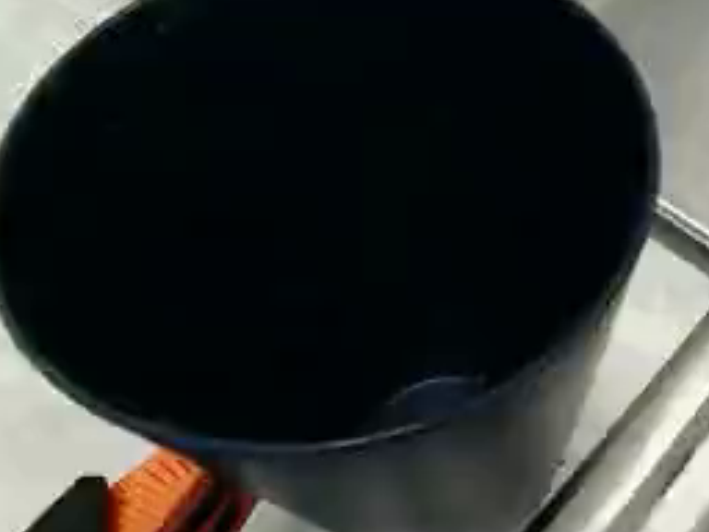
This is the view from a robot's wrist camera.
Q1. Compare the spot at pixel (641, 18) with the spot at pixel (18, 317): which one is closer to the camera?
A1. spot at pixel (18, 317)

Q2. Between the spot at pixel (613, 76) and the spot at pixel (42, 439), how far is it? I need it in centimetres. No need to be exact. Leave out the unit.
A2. 25

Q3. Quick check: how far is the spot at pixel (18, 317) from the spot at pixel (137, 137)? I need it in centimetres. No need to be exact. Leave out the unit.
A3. 4

